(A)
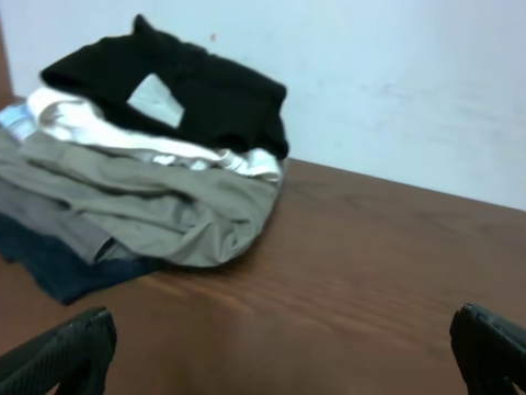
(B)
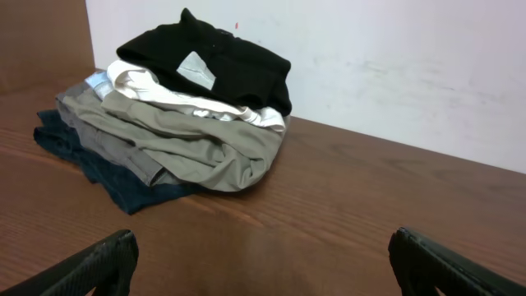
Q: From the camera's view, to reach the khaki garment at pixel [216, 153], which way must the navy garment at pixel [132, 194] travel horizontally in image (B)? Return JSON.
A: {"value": "right"}
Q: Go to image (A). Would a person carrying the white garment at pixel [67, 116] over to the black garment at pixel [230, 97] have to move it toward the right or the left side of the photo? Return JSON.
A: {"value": "right"}
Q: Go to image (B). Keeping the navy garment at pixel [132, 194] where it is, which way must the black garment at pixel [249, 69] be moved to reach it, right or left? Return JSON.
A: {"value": "left"}
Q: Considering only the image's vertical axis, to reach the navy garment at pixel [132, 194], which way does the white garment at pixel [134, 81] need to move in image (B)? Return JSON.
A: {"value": "down"}
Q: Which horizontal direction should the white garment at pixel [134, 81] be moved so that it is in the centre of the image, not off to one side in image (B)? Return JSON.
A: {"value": "right"}
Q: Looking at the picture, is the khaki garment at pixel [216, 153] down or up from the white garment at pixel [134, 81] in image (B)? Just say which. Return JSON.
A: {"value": "down"}
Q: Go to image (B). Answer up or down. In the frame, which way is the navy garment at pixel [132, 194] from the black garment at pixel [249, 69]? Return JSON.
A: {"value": "down"}
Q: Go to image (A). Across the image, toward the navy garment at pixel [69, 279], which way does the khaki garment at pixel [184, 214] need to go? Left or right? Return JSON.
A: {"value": "left"}
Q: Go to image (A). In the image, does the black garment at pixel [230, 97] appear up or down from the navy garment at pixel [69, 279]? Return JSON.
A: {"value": "up"}
